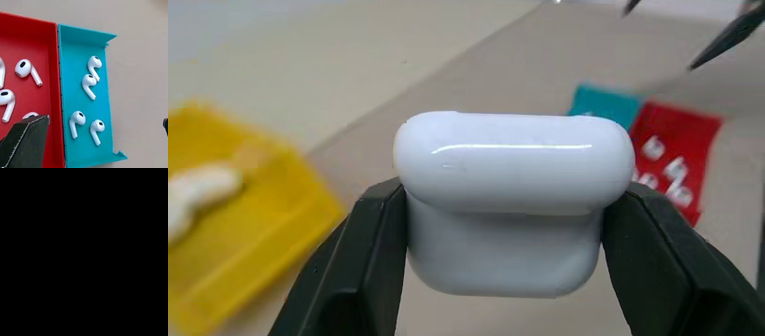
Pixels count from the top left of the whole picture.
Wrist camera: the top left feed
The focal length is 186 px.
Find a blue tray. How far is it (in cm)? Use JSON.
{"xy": [83, 98], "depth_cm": 22.5}
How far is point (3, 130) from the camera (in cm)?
17.8
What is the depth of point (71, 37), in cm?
21.4
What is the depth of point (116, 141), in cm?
24.1
